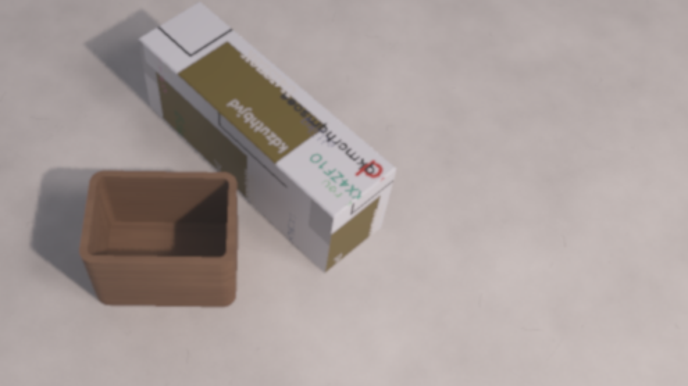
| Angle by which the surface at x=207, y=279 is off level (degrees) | 90 deg |
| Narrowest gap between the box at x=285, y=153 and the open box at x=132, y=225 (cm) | 1.5 cm |
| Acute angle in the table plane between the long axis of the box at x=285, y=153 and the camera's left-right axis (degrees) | 45 deg |
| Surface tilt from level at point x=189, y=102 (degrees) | 90 deg |
